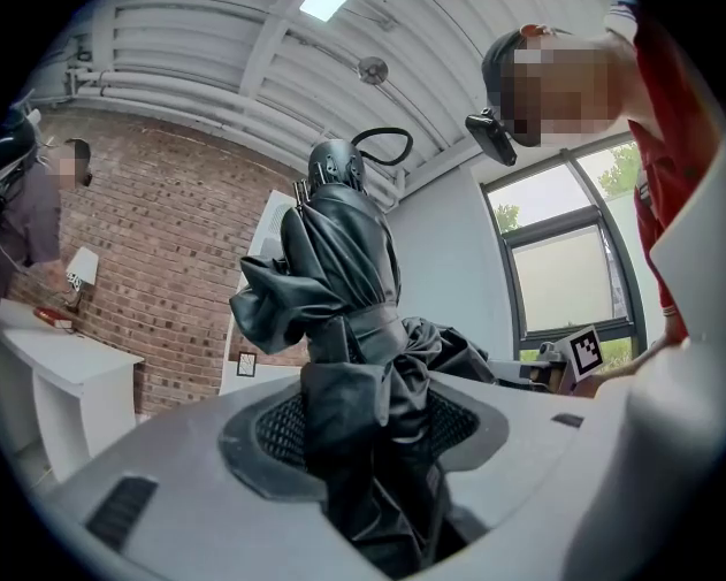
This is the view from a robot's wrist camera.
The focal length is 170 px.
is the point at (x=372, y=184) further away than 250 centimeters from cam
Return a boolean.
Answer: false
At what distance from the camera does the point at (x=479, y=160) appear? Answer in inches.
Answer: 49 inches
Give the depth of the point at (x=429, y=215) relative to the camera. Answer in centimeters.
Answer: 154 centimeters
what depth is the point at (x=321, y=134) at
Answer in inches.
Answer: 45 inches
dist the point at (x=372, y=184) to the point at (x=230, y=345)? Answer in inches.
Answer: 73 inches
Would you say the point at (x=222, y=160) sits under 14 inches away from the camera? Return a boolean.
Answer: false
